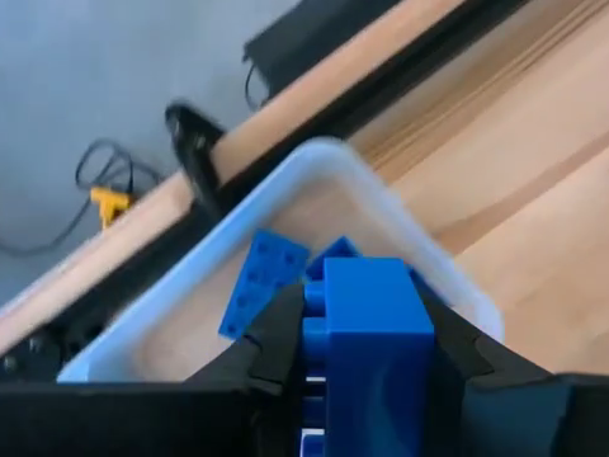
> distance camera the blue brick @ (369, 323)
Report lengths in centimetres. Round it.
It's 8 centimetres away.
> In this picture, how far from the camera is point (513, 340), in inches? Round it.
Point (513, 340) sits about 10 inches away.
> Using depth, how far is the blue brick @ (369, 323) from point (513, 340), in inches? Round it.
Approximately 8 inches.
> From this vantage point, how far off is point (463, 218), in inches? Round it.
Around 10 inches.
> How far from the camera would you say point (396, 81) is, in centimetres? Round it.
Roughly 23 centimetres from the viewpoint.
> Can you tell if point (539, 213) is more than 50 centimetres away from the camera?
no
